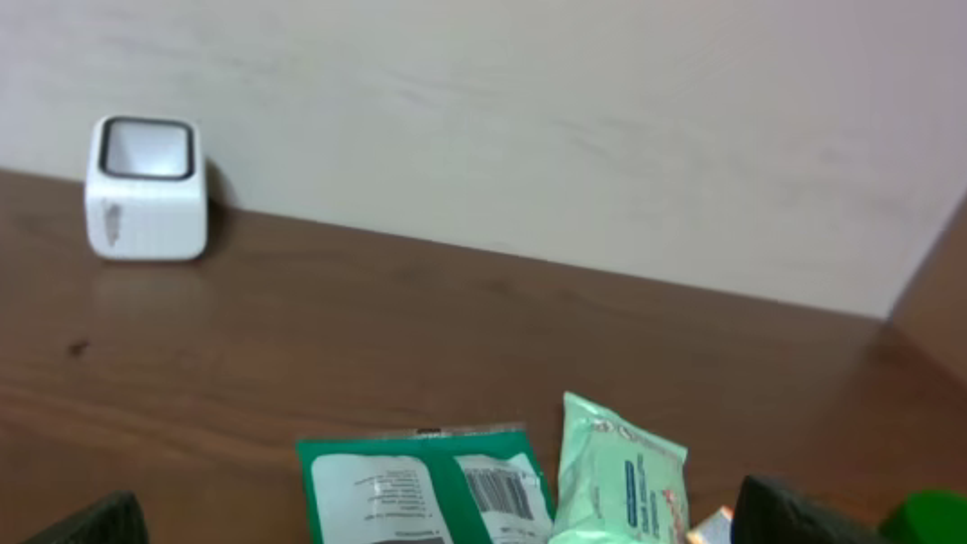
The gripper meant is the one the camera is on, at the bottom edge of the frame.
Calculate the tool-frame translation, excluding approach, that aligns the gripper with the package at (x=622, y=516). 9.3 cm right; 13.0 cm down
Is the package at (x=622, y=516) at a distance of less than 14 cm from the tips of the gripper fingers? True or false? false
